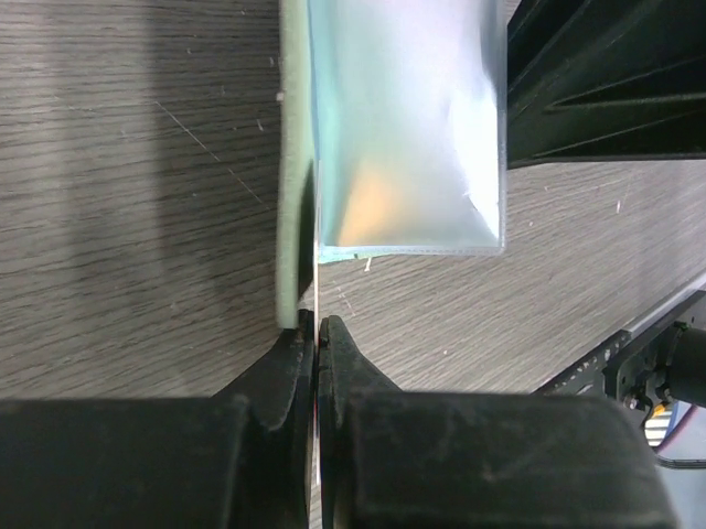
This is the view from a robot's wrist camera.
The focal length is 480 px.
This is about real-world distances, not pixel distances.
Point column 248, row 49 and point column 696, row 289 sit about 49.4 centimetres from each other.
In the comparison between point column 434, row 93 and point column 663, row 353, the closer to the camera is point column 434, row 93.
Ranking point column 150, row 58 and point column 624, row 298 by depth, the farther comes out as point column 624, row 298.
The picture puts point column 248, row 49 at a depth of 15.3 centimetres.
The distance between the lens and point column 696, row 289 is 47.5 centimetres.
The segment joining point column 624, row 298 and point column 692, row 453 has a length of 26.3 centimetres.
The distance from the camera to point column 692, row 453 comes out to 51.0 centimetres.
